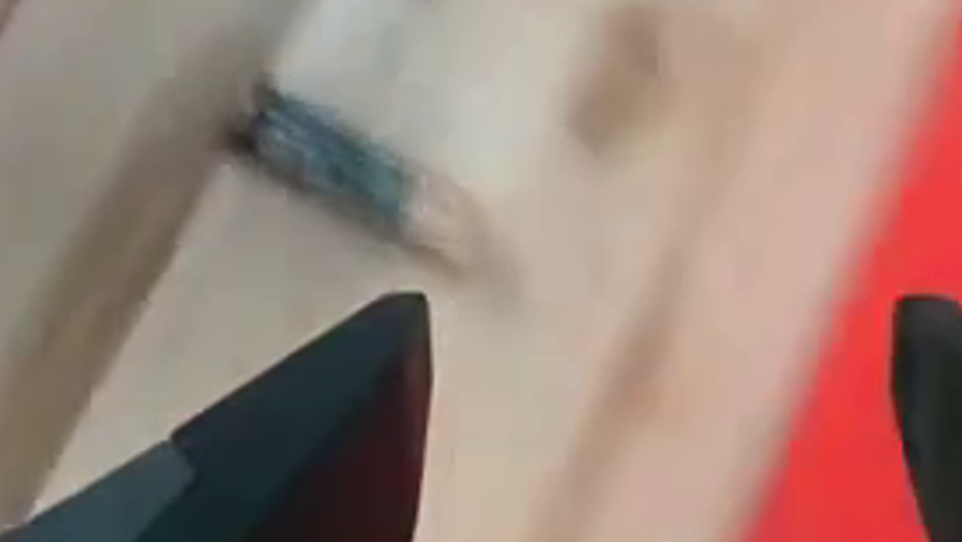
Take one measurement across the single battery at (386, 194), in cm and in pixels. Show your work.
Physical size ~ 5.1 cm
Opposite edges: (247, 113), (474, 245)
Size in the image = sqrt((474 - 247)**2 + (245 - 113)**2) = 263 px
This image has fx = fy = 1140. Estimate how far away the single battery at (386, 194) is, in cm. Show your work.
Distance = focal length * physical size / size in the image = 1140 * 5.1 / 263 = 22.1 cm
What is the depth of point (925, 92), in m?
0.274
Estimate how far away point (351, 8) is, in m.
0.223
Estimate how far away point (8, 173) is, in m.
0.197
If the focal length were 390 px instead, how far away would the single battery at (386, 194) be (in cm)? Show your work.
Distance = focal length * physical size / size in the image = 390 * 5.1 / 263 = 7.6 cm
